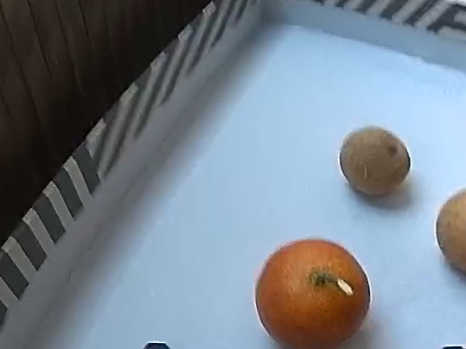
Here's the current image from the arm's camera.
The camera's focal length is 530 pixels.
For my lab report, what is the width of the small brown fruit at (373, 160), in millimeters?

24 millimeters

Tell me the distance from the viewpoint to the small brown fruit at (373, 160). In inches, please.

7.2 inches

